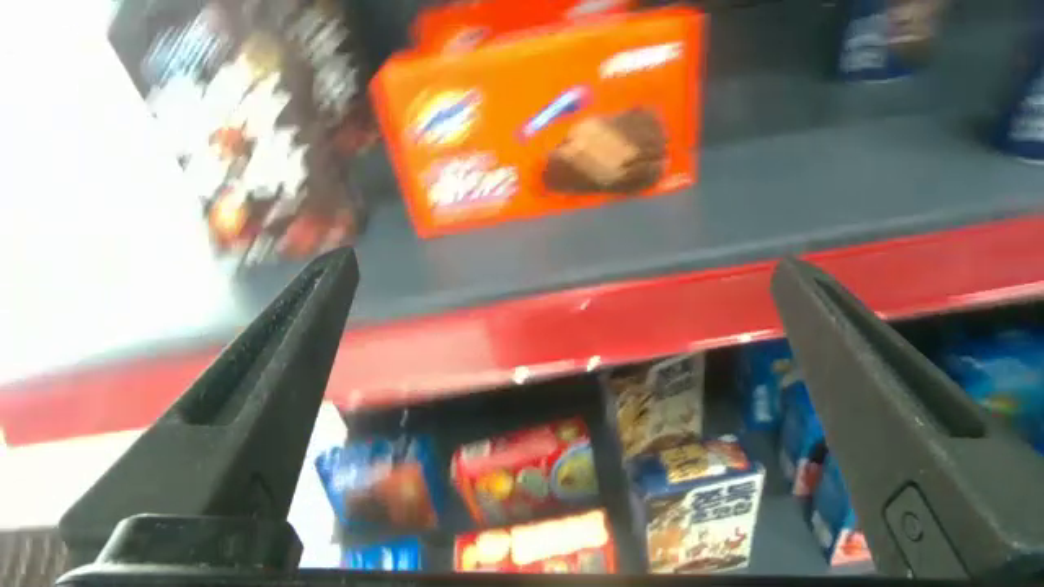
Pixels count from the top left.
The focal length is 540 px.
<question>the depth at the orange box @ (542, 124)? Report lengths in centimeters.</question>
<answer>31.0</answer>
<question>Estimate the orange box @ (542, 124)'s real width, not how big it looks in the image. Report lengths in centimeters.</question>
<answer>10.3</answer>
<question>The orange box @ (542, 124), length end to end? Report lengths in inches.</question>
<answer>7.2</answer>
